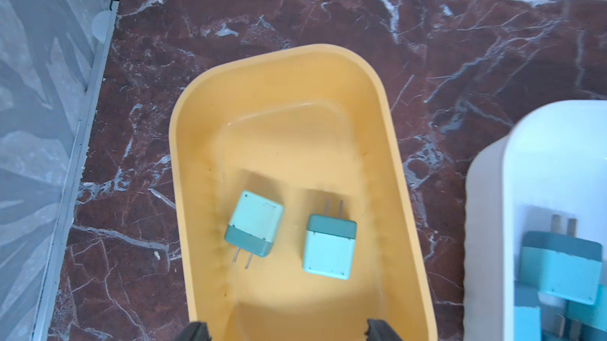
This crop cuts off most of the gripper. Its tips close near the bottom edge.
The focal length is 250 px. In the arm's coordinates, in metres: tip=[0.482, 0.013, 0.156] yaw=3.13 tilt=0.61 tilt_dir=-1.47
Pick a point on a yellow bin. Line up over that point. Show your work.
Yellow bin: at (278, 82)
Spot straight below the gripper: (298, 271)
Gap right in the image ≈ -0.014 m
Gap up in the image ≈ 0.153 m
Image right, in the arm's axes = (cos(yaw), sin(yaw)) = (cos(3.13), sin(3.13)) = (-1.000, 0.012)
Image up, in the arm's axes = (-sin(yaw), cos(yaw)) = (-0.012, -1.000)
Move = gap right × image right + gap up × image up = -0.014 × (-1.000, 0.012) + 0.153 × (-0.012, -1.000) = (0.012, -0.153) m
New position = tip + move = (0.482, 0.013) + (0.012, -0.153) = (0.494, -0.140) m
Length of the move = √(0.012² + (-0.153)²) = 0.153 m
Lined up before the move (within 0.02 m)? 0.153 ≥ 0.02, so no
